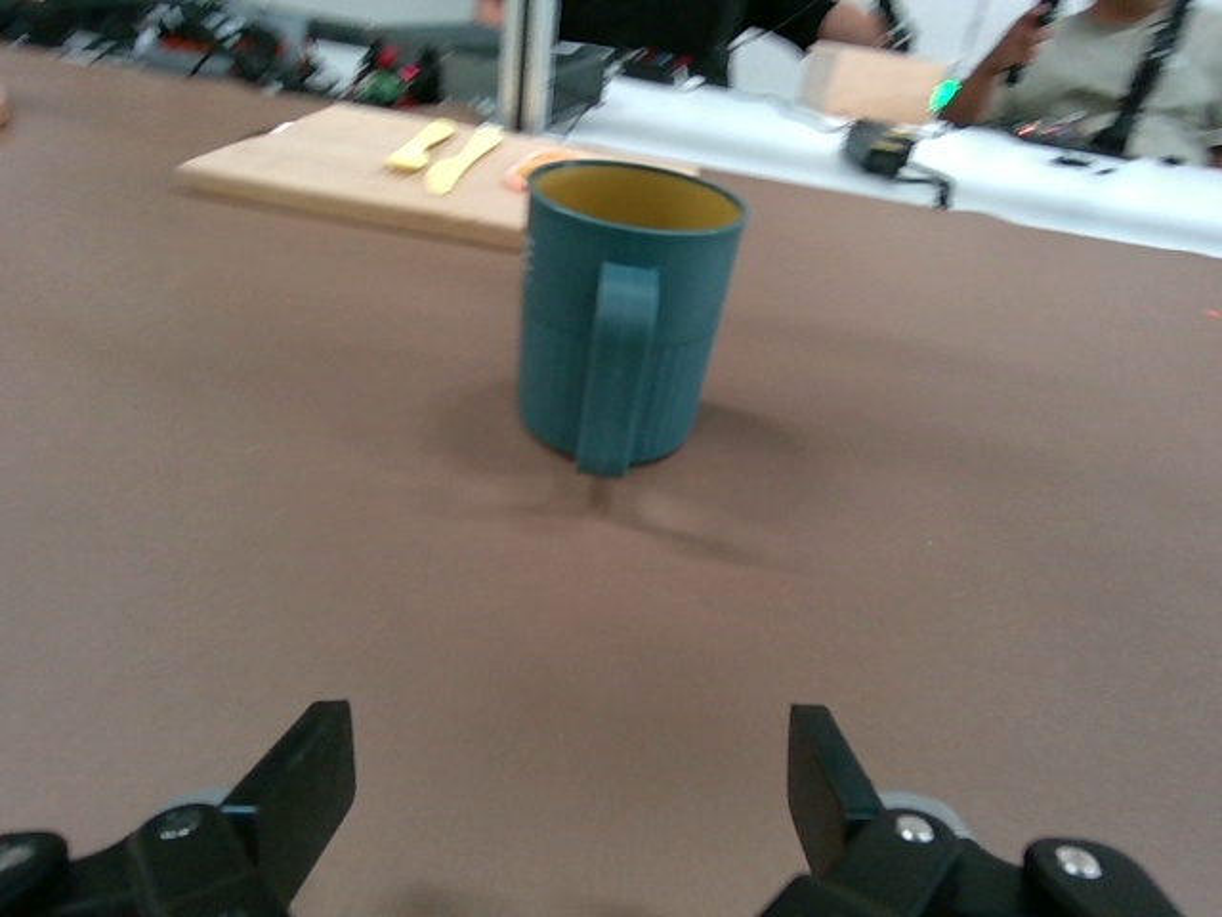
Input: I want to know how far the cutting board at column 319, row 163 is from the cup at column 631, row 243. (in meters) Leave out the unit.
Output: 0.373
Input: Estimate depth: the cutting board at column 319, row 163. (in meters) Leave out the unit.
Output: 0.509
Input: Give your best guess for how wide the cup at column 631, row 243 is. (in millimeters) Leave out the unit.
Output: 72
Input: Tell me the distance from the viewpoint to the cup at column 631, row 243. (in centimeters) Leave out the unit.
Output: 23.5
